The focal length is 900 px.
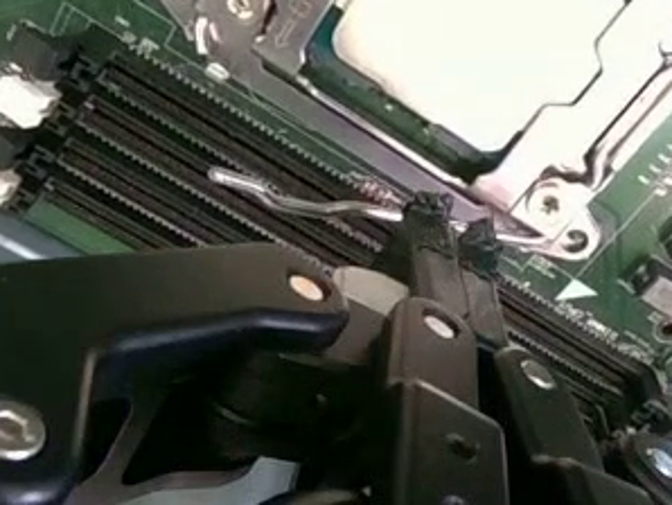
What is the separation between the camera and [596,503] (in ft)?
0.297

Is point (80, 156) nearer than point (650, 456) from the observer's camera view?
No

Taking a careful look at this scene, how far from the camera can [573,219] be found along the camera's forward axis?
7.19 inches

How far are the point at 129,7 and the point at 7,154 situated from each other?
1.38 inches

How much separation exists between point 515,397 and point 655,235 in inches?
3.38

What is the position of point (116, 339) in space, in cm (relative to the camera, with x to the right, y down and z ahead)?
(-2.2, 0.9, 8.8)

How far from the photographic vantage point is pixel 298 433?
0.358 feet

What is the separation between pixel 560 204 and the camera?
176mm

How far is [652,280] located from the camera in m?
0.183

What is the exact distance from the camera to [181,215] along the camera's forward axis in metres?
0.187

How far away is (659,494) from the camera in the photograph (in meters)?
0.107

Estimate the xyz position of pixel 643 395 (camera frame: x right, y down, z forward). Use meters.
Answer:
(0.068, 0.032, 0.195)

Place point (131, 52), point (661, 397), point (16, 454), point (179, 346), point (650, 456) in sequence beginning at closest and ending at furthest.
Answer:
point (16, 454) < point (179, 346) < point (650, 456) < point (131, 52) < point (661, 397)

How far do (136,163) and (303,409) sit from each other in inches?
3.57

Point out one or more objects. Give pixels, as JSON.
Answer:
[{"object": "thin wire locking lever", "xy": [298, 204]}]

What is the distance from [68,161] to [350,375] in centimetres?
9.6

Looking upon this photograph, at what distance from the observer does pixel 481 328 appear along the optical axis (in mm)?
129

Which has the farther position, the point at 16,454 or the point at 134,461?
the point at 134,461
